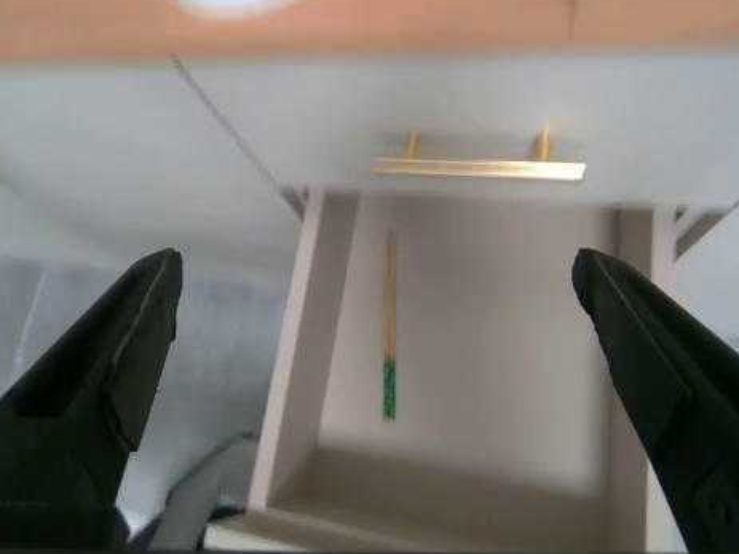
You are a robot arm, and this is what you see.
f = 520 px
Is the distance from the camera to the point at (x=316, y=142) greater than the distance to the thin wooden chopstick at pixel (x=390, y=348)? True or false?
false
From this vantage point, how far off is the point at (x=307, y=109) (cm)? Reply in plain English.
The distance between the lens and the point at (x=307, y=109) is 35.5 cm.
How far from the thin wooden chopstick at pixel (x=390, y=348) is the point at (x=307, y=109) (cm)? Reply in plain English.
Measured in 3D, the distance from the point at (x=307, y=109) to the thin wooden chopstick at pixel (x=390, y=348) is 36.6 cm.
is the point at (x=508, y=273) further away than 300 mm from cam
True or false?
true
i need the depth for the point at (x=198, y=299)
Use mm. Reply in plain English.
The distance between the lens and the point at (x=198, y=299) is 1199 mm.
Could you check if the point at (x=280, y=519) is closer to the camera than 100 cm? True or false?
true
